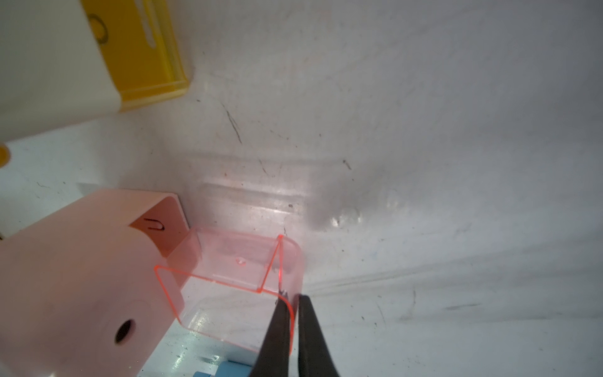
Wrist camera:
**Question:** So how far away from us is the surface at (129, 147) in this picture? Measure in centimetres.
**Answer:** ~11.3 centimetres

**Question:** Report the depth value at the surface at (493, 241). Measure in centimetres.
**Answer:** ~9.1 centimetres

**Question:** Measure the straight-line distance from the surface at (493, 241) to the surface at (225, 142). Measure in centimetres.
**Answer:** ~12.5 centimetres

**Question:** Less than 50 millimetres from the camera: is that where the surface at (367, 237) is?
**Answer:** no

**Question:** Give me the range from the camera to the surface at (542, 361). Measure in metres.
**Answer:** ~0.119 metres

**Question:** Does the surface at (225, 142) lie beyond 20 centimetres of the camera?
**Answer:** no

